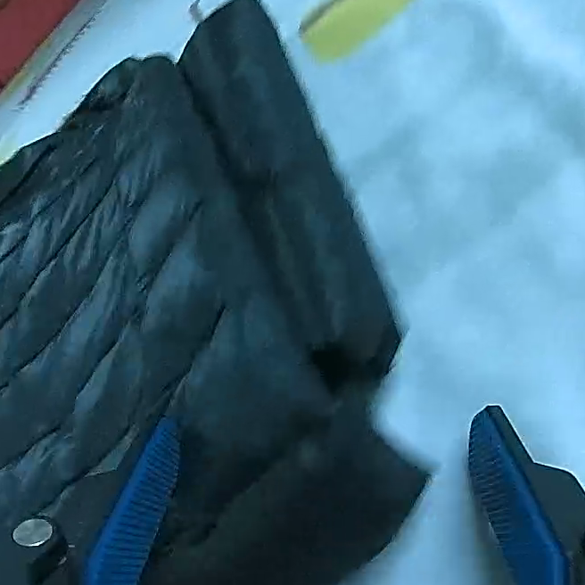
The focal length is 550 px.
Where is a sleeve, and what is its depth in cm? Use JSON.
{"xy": [292, 186], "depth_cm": 16.1}
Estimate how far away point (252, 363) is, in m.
0.13
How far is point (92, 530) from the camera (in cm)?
7.5
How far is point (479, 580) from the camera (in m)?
0.11
